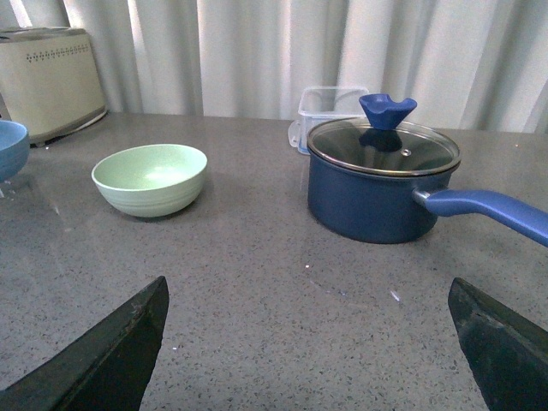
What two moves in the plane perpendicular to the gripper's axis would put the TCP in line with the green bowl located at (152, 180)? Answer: left: 0.179 m, down: 0.133 m
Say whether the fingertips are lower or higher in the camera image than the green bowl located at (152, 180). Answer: lower
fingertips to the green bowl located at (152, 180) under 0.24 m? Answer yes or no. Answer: no
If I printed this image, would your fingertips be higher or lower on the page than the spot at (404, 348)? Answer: higher
